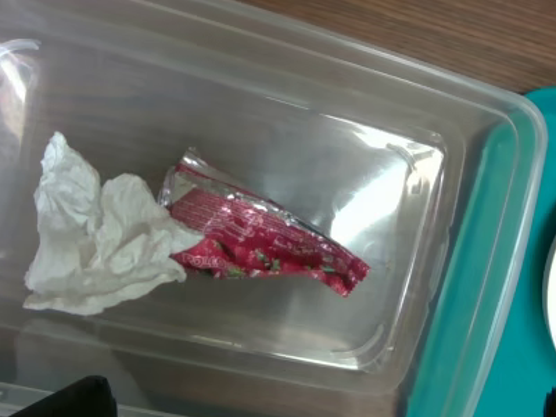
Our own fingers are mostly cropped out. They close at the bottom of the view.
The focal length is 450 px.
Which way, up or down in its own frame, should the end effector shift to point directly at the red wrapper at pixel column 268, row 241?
Go down.
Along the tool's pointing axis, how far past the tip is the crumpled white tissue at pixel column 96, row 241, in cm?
Approximately 15 centimeters.
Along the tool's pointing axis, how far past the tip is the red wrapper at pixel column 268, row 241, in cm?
Approximately 16 centimeters.
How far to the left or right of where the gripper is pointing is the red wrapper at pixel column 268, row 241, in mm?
36 millimeters to the left or so.
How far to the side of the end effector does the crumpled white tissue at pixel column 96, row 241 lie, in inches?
About 5 inches to the left.
